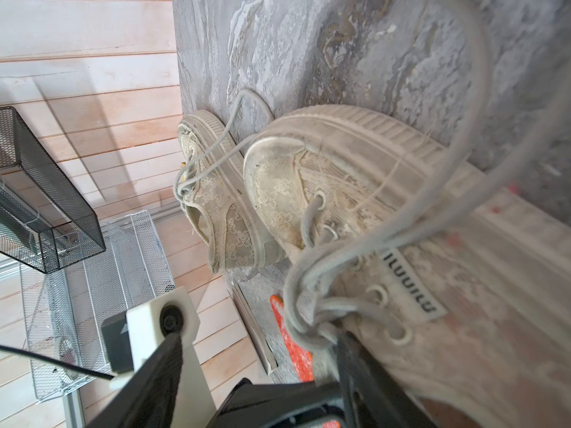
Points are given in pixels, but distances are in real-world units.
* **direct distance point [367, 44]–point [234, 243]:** 18.0 cm.
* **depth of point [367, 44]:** 12.8 cm.
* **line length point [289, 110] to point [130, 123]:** 47.0 cm.
